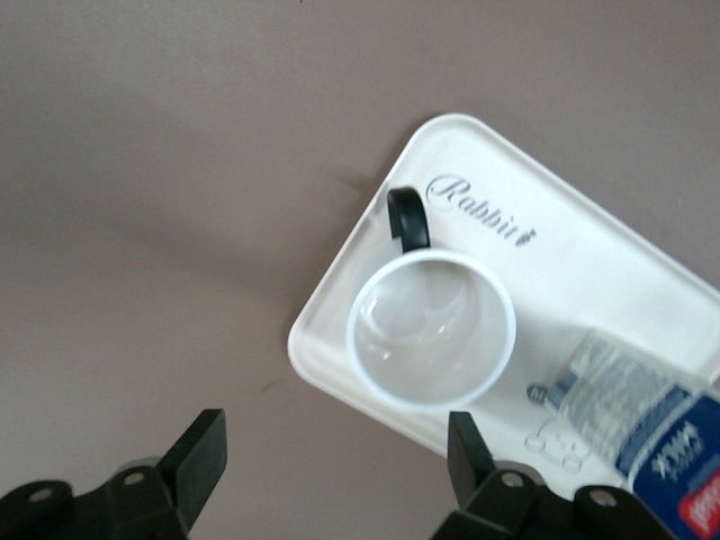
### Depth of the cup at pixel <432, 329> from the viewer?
The distance from the camera to the cup at pixel <432, 329> is 33 centimetres.

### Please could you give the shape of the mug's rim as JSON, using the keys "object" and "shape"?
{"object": "mug rim", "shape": "round"}

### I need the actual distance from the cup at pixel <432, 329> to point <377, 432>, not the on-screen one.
Straight-line distance, the cup at pixel <432, 329> to point <377, 432>: 10 centimetres.

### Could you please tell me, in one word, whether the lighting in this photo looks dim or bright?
Dim

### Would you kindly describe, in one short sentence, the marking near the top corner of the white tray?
The word "Rabbit" is printed there in dark, decorative script.

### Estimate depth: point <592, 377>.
Point <592, 377> lies at roughly 31 centimetres from the camera.

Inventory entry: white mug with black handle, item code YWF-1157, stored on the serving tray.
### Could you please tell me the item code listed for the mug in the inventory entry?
The code is YWF-1157.

